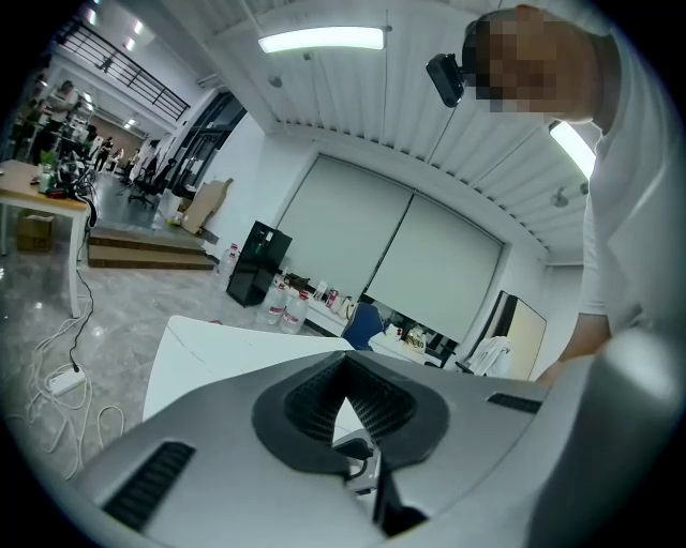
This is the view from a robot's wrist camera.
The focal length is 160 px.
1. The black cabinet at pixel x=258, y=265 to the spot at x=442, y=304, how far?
8.9 ft
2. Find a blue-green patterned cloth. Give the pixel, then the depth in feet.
I can't tell, because I don't see any blue-green patterned cloth.
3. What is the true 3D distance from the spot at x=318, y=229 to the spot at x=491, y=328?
10.3 ft
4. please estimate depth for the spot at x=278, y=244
6.5 ft
